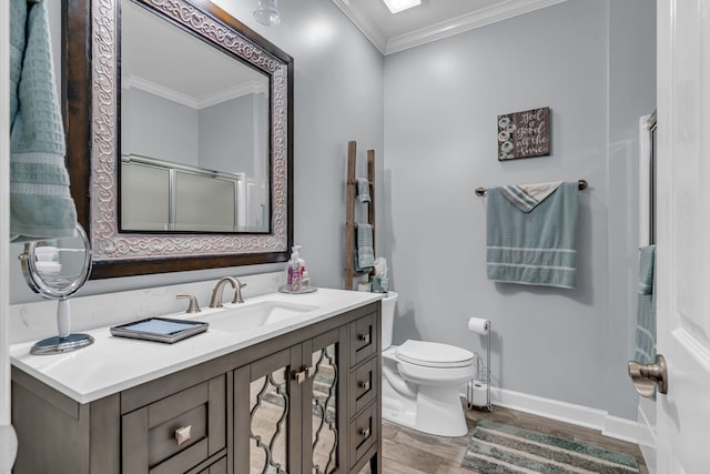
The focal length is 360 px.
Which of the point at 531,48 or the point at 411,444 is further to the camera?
the point at 531,48

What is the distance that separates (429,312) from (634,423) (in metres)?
1.29

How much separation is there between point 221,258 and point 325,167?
918 millimetres

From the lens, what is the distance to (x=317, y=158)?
210cm

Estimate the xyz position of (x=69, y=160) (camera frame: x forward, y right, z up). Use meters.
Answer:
(1.03, -0.80, 0.22)

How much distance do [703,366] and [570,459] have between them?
5.97ft

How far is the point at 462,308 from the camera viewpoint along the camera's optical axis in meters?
2.58

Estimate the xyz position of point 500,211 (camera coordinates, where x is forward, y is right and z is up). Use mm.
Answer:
(2400, 962, 168)

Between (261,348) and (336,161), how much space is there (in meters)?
1.49

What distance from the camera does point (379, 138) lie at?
283cm

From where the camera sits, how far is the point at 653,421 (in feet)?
5.91

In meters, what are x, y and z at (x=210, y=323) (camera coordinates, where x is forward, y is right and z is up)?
(1.25, -0.50, -0.30)

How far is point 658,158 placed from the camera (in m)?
0.63

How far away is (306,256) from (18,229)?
144 cm

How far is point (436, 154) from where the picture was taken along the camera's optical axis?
2.68 m

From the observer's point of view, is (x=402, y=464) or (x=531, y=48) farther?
(x=531, y=48)

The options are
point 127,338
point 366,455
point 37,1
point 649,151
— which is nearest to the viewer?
point 37,1

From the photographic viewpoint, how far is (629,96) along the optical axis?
6.64 feet

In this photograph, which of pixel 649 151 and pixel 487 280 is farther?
pixel 487 280

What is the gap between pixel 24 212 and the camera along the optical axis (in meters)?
0.61

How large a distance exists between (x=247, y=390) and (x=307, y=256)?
1.11 meters

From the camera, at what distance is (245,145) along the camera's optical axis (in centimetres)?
162

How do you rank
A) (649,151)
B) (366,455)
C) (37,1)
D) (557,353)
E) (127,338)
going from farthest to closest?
(557,353)
(649,151)
(366,455)
(127,338)
(37,1)
